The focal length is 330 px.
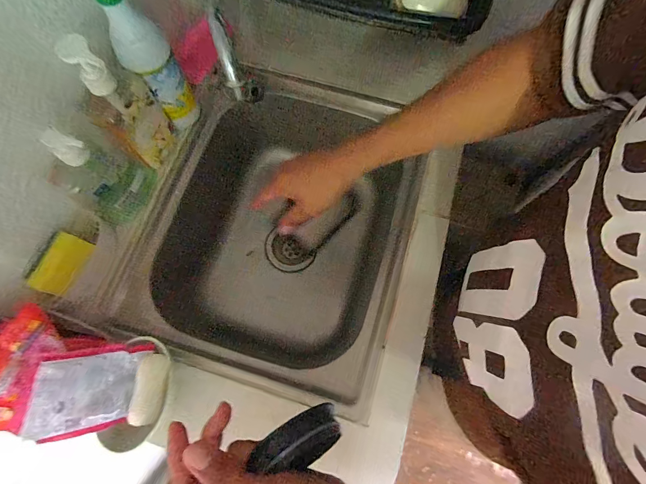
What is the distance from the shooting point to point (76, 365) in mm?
345

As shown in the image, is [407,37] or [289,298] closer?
[407,37]

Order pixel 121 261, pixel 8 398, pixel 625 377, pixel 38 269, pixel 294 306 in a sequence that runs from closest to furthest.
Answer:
pixel 625 377 → pixel 8 398 → pixel 38 269 → pixel 121 261 → pixel 294 306

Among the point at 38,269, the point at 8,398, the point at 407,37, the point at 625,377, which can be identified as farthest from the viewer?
the point at 407,37

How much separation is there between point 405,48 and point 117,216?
53.4 cm

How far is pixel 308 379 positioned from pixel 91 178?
382mm

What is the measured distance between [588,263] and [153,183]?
0.543m

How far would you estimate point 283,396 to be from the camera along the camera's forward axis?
1.433 ft

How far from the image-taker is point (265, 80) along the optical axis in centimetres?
58.3

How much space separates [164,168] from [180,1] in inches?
10.44

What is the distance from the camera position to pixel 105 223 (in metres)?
0.481

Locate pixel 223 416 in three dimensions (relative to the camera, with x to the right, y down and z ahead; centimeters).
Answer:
(-8.4, 14.8, 27.8)

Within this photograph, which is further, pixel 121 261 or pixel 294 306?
pixel 294 306

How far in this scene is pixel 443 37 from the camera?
0.525 metres

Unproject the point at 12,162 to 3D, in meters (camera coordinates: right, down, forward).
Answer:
(-0.341, -0.087, 0.362)

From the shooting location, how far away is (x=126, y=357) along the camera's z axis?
1.303 ft

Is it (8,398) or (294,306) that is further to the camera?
(294,306)

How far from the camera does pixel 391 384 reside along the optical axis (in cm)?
45.7

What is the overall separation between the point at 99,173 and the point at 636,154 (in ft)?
1.670

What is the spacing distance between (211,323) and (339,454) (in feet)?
1.064

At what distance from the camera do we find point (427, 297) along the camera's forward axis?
506 mm

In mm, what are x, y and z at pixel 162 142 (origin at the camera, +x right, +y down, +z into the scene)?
(-246, -152, 505)

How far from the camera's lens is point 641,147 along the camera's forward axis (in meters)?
0.186
